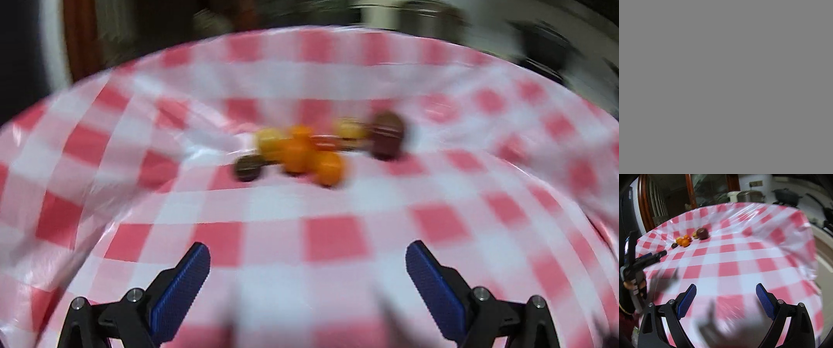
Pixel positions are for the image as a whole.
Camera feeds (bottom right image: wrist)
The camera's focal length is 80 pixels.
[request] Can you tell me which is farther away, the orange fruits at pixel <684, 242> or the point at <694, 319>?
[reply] The orange fruits at pixel <684, 242>.
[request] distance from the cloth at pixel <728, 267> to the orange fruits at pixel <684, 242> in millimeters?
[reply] About 292 mm.
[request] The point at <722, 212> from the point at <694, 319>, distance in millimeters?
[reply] About 503 mm.
